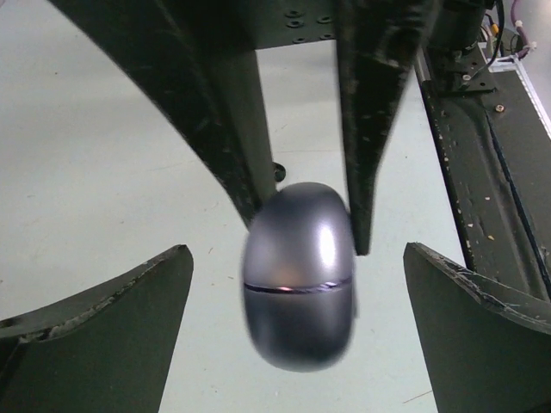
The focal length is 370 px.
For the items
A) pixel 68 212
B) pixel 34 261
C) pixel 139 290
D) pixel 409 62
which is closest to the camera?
pixel 409 62

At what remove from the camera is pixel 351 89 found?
8.4 cm

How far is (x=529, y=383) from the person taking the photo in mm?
65

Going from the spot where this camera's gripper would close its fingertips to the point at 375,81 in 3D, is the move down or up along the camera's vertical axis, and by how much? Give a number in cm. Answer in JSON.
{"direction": "up", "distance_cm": 4.7}

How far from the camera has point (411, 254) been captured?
137 mm

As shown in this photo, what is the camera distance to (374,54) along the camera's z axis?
0.077 m

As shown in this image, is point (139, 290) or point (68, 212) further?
point (68, 212)

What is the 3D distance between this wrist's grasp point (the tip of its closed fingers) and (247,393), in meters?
0.199

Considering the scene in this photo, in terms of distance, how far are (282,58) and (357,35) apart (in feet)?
1.598

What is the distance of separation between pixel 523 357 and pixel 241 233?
0.321 meters

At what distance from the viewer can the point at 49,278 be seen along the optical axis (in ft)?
1.247

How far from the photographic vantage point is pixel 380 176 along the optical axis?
1.290 feet

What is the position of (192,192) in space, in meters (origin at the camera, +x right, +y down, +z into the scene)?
(-0.091, -0.016, 0.416)

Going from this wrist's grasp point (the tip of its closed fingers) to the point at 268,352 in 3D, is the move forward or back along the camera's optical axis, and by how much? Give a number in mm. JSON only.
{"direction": "back", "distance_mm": 61}

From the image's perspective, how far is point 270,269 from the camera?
85 millimetres

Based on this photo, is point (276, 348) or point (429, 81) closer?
point (276, 348)

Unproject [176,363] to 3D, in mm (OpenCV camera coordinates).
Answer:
(-83, 132, 317)

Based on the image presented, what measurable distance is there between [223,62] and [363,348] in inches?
10.76

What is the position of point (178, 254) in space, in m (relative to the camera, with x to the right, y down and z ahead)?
(-0.035, 0.017, 0.137)

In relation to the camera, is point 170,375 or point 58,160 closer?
point 170,375

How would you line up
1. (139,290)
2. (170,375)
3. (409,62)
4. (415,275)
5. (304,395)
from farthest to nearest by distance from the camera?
(170,375), (304,395), (415,275), (139,290), (409,62)

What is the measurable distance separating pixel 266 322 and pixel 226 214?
12.37 inches

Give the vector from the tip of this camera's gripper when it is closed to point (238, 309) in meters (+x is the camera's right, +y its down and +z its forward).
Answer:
(-0.041, 0.073, 0.186)

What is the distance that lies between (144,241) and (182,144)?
13.1 cm

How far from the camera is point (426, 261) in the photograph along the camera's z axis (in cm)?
12.0

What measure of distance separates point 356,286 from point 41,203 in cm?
36.1

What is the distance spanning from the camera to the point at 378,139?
9.5cm
